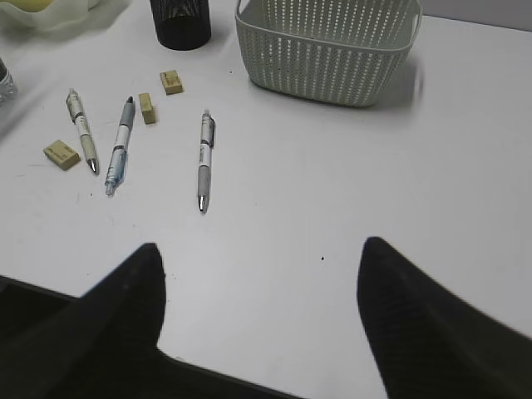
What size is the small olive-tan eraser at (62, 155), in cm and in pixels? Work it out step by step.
Real span ≈ 3.3 cm
Edges: (50, 145), (74, 164)
Span in pixels = √((74 - 50)² + (164 - 145)²) = 31 px
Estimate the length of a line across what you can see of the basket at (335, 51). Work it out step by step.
Real span ≈ 18.8 cm
Edges: (241, 53), (407, 53)
Span in pixels = 407 - 241 = 166 px
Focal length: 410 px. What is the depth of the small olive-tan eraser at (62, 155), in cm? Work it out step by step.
Distance from the camera = focal length · real span / span in pixels = 410 · 3.3 / 31 = 43.6 cm
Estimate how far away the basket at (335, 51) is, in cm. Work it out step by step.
Distance from the camera = focal length · real span / span in pixels = 410 · 18.8 / 166 = 46.4 cm
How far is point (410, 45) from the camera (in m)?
0.430
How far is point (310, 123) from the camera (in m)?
0.484
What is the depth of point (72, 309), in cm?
8.2
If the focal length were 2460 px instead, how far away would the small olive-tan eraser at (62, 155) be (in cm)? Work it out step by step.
Distance from the camera = focal length · real span / span in pixels = 2460 · 3.3 / 31 = 261.9 cm
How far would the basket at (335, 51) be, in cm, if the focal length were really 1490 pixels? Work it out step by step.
Distance from the camera = focal length · real span / span in pixels = 1490 · 18.8 / 166 = 168.7 cm
